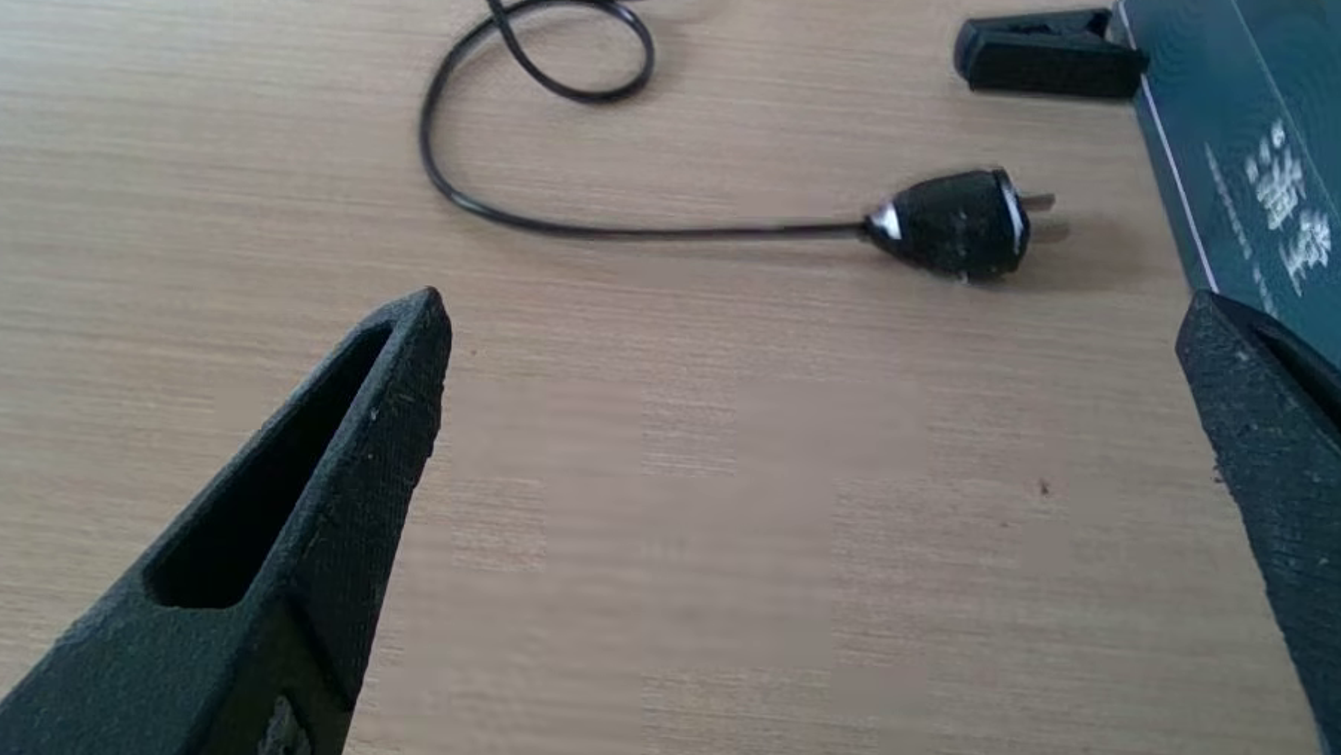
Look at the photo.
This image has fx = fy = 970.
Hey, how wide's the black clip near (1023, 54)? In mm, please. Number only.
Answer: 29
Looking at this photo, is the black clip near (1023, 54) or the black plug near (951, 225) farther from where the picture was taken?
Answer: black clip
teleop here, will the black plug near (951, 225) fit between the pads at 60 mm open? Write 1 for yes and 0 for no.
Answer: 1
